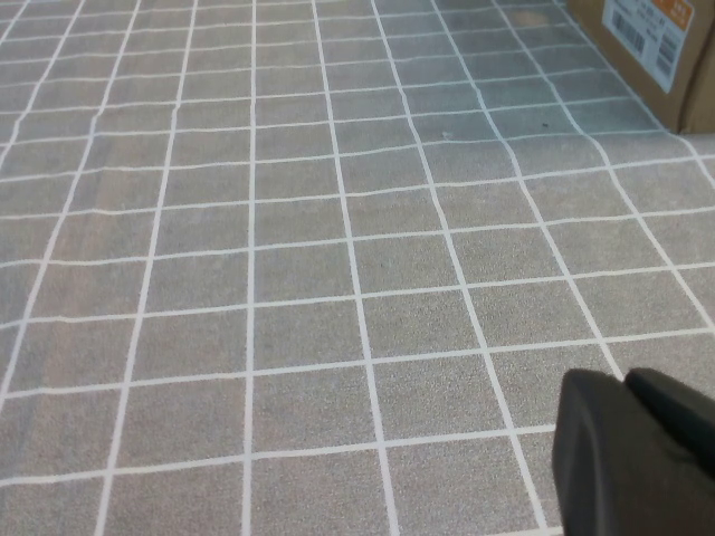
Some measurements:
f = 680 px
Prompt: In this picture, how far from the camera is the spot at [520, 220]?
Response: 341 millimeters

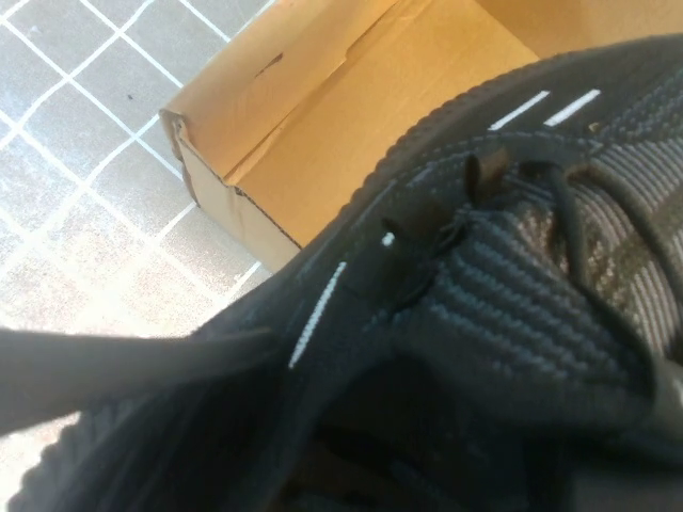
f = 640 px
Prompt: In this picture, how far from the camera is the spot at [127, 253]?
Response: 346 millimeters

